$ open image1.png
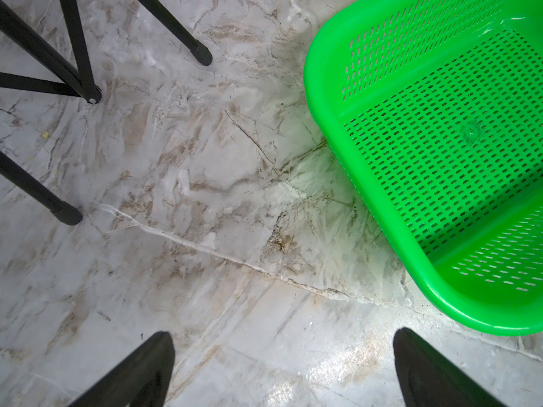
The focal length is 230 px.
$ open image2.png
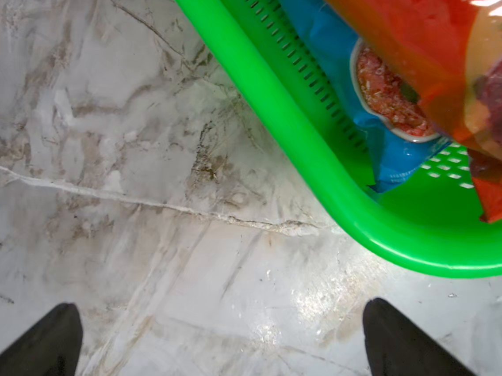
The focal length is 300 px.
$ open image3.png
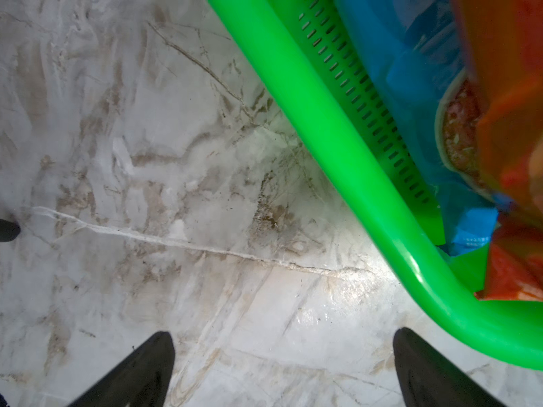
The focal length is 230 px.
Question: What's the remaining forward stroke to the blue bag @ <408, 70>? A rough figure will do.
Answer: ~59 mm

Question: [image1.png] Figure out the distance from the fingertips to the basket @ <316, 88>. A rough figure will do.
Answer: ~158 mm

